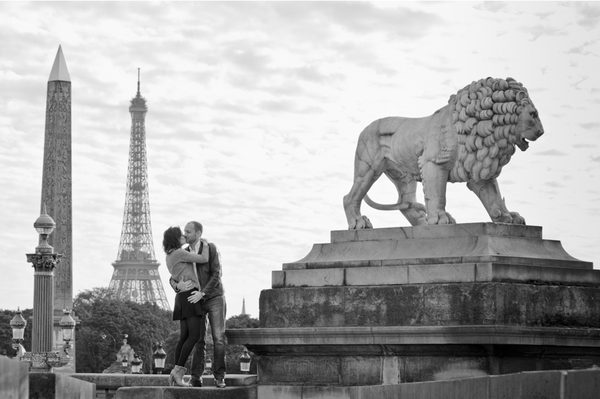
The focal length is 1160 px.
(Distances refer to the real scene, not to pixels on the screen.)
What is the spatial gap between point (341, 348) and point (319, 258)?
3.93 ft

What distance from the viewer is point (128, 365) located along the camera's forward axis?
208 feet

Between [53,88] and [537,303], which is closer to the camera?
[537,303]

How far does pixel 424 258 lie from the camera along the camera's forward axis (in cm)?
1128

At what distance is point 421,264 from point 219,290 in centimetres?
207

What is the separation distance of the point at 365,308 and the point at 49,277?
1374 inches

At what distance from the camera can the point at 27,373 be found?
22.1ft

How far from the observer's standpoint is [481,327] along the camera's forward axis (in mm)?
10297

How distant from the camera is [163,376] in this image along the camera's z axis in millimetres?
14945

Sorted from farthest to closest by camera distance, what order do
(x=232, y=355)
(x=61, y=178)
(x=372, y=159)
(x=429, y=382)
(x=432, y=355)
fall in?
(x=232, y=355) > (x=61, y=178) > (x=372, y=159) > (x=432, y=355) > (x=429, y=382)

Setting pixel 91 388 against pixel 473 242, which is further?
pixel 473 242

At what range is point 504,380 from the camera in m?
7.05

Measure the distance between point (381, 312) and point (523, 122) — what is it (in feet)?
7.91

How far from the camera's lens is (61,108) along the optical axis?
61.3 m

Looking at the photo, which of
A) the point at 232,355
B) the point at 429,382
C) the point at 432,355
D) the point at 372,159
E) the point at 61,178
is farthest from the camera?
the point at 232,355

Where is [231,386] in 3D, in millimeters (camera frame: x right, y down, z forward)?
(-718, 1942, 12109)

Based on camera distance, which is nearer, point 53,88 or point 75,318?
point 53,88

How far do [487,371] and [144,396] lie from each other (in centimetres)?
345

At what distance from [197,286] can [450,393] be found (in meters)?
4.44

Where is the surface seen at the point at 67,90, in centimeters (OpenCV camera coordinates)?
(-1248, -586, 6238)

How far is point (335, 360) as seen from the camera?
11484mm

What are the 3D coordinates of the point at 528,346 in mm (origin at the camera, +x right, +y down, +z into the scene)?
(2070, 1330, 10555)

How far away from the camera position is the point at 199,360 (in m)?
11.8
